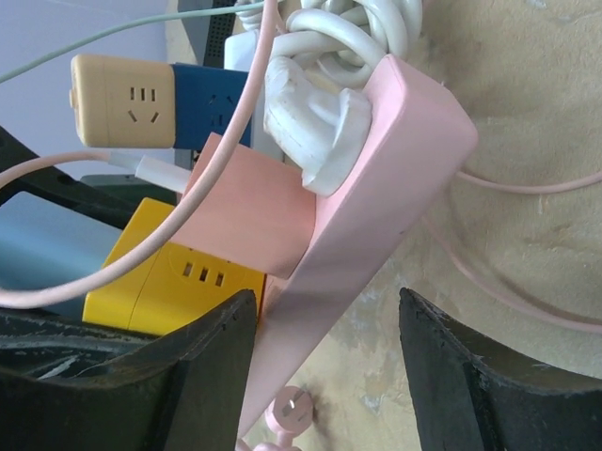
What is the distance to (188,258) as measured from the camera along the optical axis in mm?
158

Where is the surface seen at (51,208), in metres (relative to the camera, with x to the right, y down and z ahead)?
(-0.101, -0.007, 0.172)

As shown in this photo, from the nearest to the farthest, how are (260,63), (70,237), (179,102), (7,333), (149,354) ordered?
1. (149,354)
2. (260,63)
3. (7,333)
4. (70,237)
5. (179,102)

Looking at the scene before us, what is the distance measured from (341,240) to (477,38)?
113 mm

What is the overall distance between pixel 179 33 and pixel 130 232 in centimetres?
60.6

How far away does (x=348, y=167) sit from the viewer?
0.385 ft

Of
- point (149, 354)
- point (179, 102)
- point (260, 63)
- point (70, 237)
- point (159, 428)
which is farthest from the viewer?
point (179, 102)

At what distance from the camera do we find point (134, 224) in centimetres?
16.7

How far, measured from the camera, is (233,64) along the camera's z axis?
0.36m

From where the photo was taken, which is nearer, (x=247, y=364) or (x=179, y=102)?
(x=247, y=364)

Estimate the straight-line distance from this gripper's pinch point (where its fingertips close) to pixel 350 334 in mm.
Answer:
133

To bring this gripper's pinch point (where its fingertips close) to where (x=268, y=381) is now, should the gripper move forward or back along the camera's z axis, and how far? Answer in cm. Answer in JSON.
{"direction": "forward", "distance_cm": 2.9}

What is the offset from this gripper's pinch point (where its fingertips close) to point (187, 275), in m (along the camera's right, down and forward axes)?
(-0.051, -0.009, 0.007)

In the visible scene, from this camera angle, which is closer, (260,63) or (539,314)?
(260,63)

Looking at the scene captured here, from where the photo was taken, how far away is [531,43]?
147 mm

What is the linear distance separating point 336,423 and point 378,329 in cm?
9.8

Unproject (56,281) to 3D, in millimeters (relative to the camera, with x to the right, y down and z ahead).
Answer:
(-92, 21, 160)

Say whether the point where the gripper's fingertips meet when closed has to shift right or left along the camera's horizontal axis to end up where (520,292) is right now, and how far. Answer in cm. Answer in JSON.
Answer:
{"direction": "right", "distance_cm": 7.9}

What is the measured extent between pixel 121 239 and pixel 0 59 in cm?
71.2

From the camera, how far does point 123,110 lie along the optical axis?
27.5 centimetres

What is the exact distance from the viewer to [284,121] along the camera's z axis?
0.398 feet

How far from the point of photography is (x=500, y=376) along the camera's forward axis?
0.221 feet

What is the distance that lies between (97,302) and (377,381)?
17.0 cm

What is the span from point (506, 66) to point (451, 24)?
0.04m

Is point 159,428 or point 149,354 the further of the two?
point 149,354

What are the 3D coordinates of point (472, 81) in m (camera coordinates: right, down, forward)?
(0.074, -0.063, 0.172)

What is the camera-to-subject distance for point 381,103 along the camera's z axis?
0.11 meters
